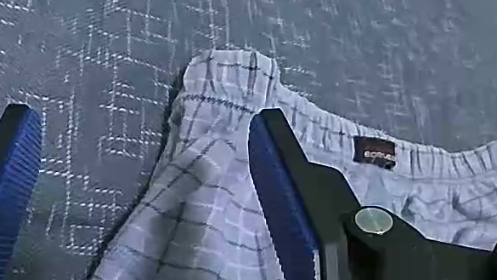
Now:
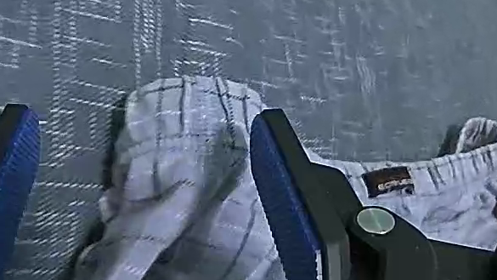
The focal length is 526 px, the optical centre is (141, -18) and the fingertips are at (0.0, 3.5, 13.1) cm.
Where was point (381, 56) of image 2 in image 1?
[434, 95]
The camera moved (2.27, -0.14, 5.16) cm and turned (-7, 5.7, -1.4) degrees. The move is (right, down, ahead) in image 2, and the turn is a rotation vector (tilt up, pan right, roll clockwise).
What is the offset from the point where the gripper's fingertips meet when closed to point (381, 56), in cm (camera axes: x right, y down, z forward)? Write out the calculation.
In image 1: (434, 95)
Lens distortion: too large to triangulate
Depth ~ 26.3 cm
Right of the camera ~ 13.1 cm
Down from the camera ~ 4.0 cm
Offset = (right, down, depth) - fingertips = (13.1, 4.0, 26.3) - (0.0, 3.5, 13.1) = (13.1, 0.5, 13.2) cm
Between the fingers? no
